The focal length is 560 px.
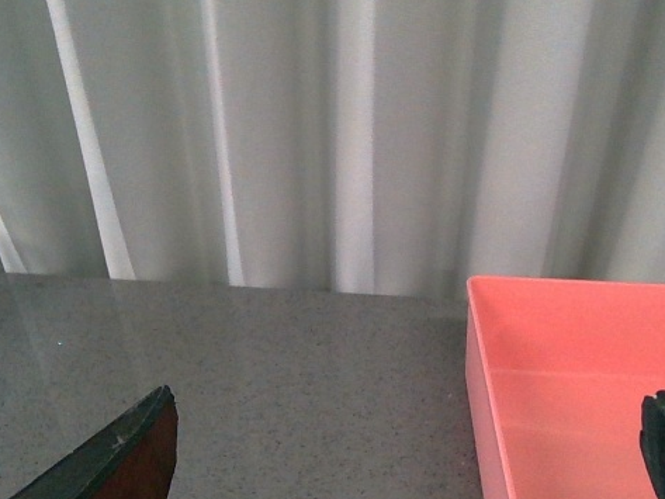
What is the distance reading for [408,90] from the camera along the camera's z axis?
571 mm

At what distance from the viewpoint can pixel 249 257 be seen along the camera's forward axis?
67.9cm

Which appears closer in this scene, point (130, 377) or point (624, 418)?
point (624, 418)

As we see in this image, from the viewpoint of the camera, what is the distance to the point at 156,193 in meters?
0.681

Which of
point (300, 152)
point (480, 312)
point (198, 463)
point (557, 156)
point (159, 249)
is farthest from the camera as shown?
point (159, 249)

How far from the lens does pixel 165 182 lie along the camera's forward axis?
26.77 inches

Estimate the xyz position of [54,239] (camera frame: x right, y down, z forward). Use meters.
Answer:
(-0.357, -0.012, 0.730)

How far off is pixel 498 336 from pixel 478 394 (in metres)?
0.121

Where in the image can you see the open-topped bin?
[608, 429]

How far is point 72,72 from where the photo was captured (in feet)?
1.950

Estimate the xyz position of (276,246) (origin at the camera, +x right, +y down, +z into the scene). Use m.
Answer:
(-0.068, -0.003, 0.682)

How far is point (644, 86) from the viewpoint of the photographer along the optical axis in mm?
563

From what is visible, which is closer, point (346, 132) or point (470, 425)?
point (470, 425)

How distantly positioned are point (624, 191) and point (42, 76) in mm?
662

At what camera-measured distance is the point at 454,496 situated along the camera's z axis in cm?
40.8

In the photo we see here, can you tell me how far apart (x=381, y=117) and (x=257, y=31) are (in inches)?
5.85

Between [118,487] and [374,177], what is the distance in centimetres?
54.2

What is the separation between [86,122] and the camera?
62.0 cm
